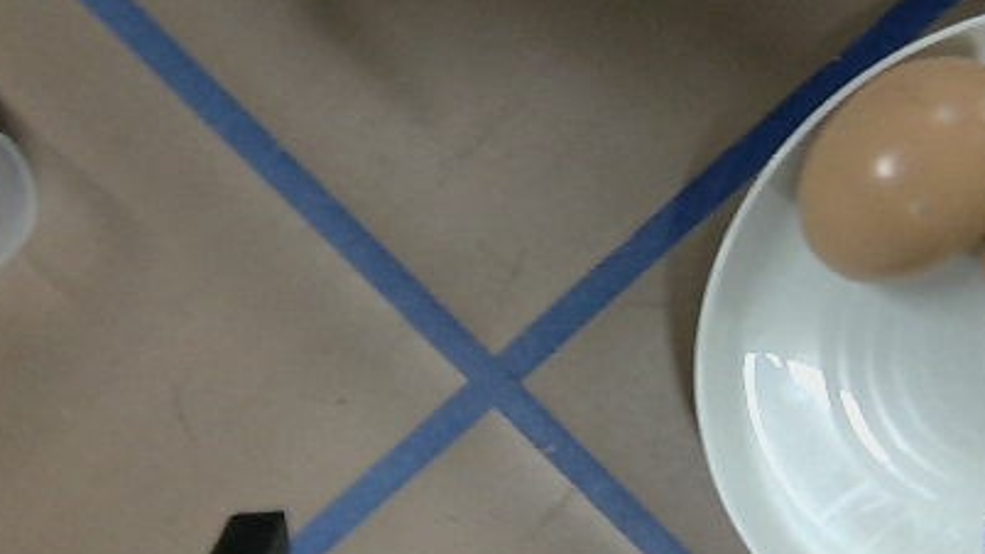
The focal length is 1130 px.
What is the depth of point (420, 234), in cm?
29.1
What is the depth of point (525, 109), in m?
0.283
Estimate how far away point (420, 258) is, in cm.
29.3
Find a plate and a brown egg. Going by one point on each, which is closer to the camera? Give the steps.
Plate: at (873, 417), depth ≈ 29.6 cm
Brown egg: at (912, 167), depth ≈ 25.0 cm
Compare the depths: 25.0 < 29.6
Answer: brown egg
